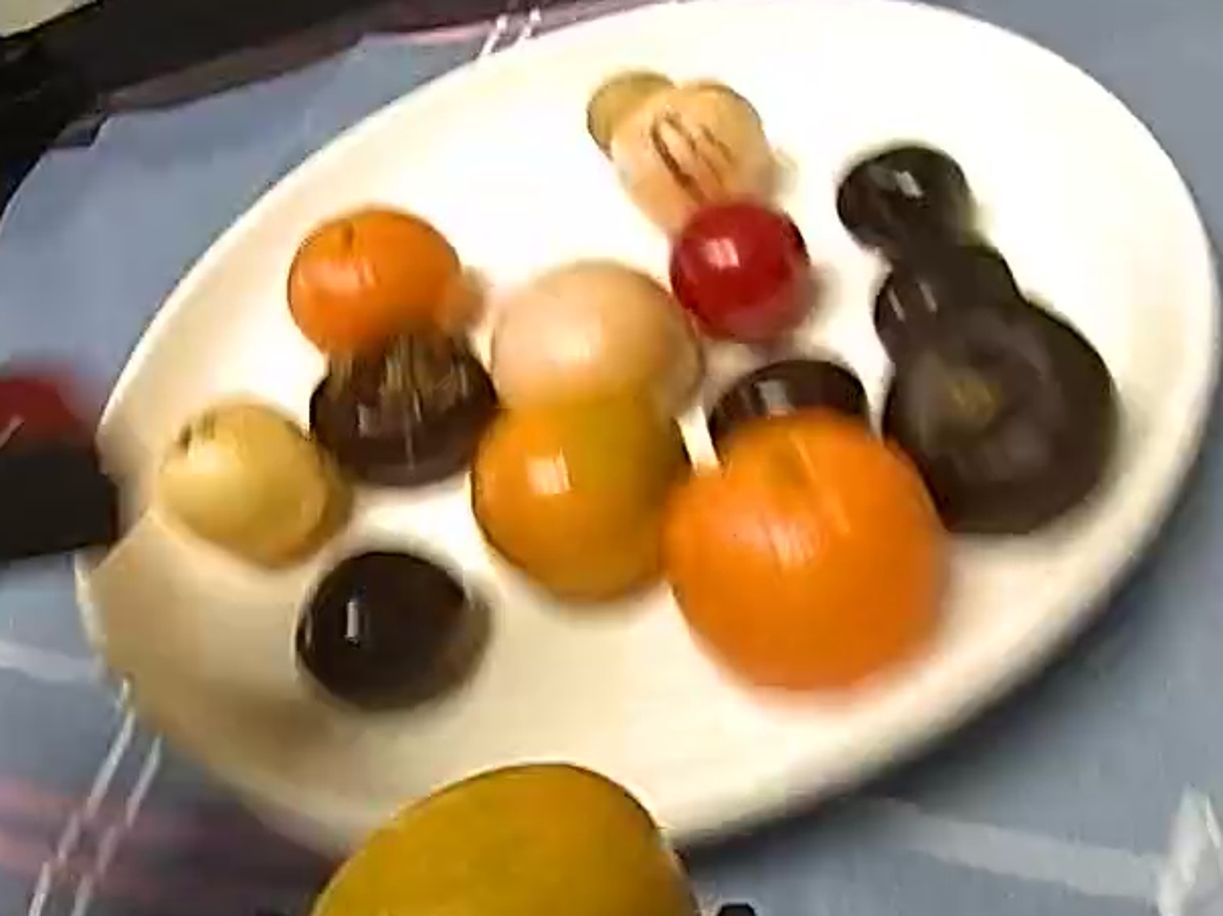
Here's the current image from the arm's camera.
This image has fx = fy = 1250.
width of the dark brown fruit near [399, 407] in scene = 40 millimeters
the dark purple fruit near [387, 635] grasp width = 34 millimeters
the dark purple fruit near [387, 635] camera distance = 230 millimeters
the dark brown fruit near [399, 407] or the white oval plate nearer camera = The dark brown fruit
